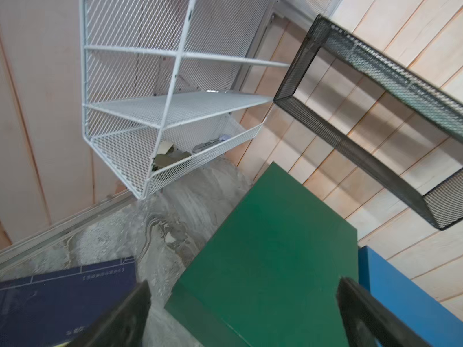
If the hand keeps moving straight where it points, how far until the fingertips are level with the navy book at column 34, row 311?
77 millimeters
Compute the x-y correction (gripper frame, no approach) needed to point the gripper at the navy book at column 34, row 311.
Left by 252 millimeters, then down by 151 millimeters
